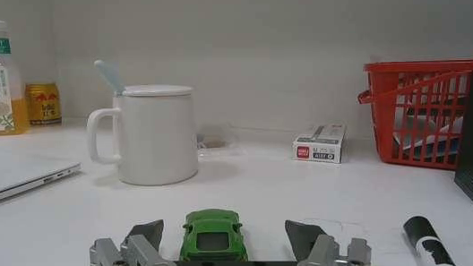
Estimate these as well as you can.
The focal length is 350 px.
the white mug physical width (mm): 108
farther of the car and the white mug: white mug
